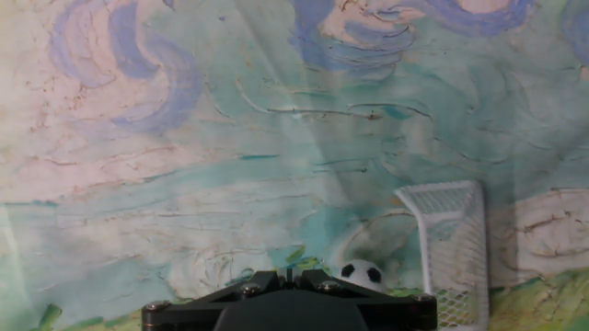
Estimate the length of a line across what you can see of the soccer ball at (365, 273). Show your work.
True size ≈ 2.8 cm
Opposite edges: (342, 266), (383, 279)
Size in the image = √((383 - 342)² + (279 - 266)²) = 43 px
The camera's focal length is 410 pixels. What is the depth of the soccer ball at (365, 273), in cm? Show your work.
Distance from the camera = focal length · true size / size in the image = 410 · 2.8 / 43 = 26.7 cm
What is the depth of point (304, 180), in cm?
28.7
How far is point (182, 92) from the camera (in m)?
0.277
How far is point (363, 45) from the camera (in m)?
0.271
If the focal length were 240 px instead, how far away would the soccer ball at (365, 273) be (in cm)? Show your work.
Distance from the camera = focal length · true size / size in the image = 240 · 2.8 / 43 = 15.6 cm
